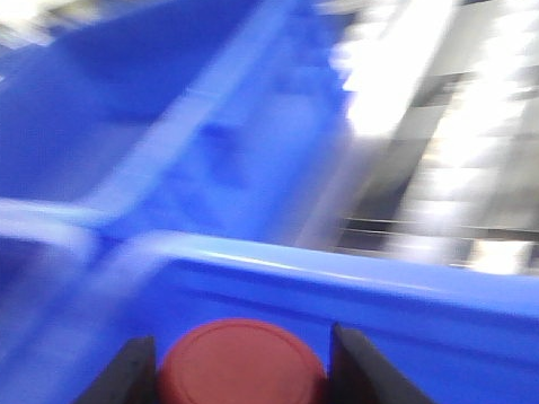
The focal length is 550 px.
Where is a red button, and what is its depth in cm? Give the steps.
Position in the image: (241, 386)
Endpoints: (158, 390), (326, 390)
Span in the image = 326 − 158 = 168 px
True span ≈ 3.1 cm
Depth = focal length × true span ÷ span in the image = 550 × 3.1 ÷ 168 = 10.1 cm
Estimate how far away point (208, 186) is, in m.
0.405
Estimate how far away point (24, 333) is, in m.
0.296
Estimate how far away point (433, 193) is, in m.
0.428
